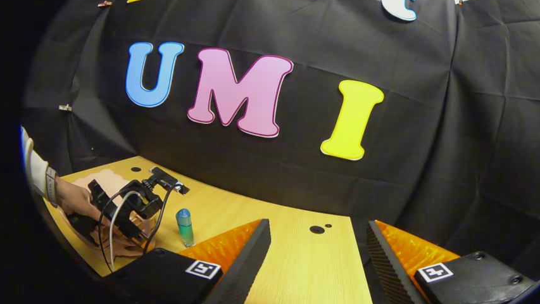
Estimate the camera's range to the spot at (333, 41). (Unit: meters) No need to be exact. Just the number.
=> 0.55
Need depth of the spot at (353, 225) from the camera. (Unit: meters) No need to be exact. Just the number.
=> 0.74
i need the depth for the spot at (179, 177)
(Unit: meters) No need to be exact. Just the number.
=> 0.91
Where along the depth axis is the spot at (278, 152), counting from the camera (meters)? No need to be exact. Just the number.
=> 0.71
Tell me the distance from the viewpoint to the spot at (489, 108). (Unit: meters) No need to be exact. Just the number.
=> 0.34
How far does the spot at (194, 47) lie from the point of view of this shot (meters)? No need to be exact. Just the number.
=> 0.65
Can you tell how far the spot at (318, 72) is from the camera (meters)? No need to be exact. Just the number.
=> 0.59
